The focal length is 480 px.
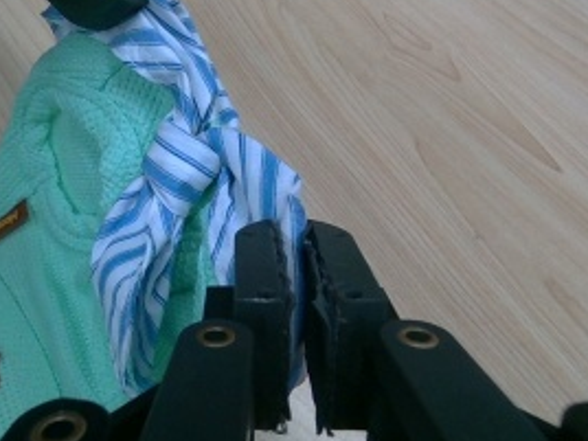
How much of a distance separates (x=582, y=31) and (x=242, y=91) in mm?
208

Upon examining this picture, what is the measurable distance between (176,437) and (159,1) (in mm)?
107

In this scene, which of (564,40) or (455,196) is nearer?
(455,196)

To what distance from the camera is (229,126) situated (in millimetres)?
111

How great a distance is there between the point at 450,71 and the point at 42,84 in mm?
218

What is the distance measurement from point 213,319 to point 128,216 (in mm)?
44

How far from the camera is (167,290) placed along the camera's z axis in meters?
0.108

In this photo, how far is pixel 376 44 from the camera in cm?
28.0

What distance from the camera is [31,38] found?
0.254 metres

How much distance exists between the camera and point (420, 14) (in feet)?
0.963

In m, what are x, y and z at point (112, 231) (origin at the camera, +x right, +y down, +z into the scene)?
(-0.040, 0.002, 0.103)

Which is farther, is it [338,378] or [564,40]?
[564,40]

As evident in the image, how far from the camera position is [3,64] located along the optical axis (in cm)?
24.5

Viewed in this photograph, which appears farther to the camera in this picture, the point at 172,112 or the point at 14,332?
the point at 14,332

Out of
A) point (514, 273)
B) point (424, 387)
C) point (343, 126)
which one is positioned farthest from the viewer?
point (343, 126)

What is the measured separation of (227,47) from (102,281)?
0.200 m

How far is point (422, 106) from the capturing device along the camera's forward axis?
264mm

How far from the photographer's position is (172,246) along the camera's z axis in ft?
0.345

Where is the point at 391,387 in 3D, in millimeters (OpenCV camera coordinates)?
(13, 23, 66)

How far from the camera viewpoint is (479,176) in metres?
0.249

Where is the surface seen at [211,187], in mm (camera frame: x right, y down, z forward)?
(-19, -7, 107)

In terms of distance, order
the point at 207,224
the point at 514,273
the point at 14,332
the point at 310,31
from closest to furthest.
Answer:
1. the point at 207,224
2. the point at 14,332
3. the point at 514,273
4. the point at 310,31
